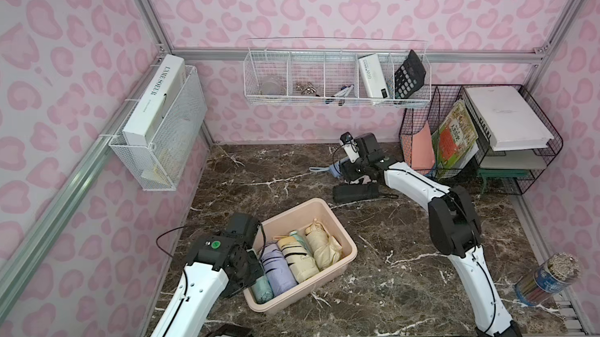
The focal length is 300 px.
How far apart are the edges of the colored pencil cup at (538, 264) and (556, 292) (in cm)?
7.3
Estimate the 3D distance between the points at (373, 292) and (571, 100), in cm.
81.7
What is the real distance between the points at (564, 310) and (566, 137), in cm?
49.2
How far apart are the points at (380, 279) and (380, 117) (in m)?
0.609
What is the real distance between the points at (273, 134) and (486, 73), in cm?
82.9
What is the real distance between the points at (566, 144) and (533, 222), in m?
0.289
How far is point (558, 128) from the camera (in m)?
0.943
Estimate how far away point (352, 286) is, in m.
0.869
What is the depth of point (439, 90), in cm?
106.6
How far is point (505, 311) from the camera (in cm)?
65.8
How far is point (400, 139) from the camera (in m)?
1.234
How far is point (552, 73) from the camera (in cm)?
97.9
